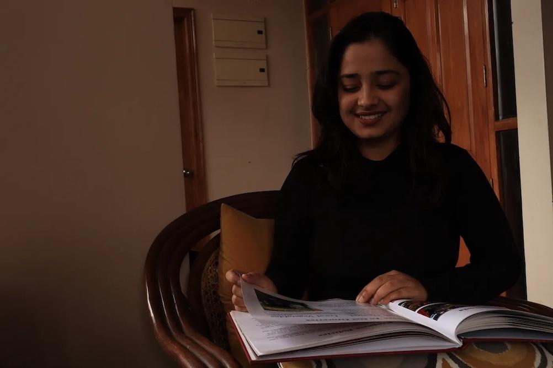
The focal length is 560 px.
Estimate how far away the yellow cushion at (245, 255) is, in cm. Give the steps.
Opposite edges: (246, 213), (245, 367)
Physical size ≈ 32.9 cm
Size in pixels = √((246 - 245)² + (367 - 213)²) = 154 px
Depth = focal length · physical size / size in pixels = 560 · 32.9 / 154 = 119.6 cm
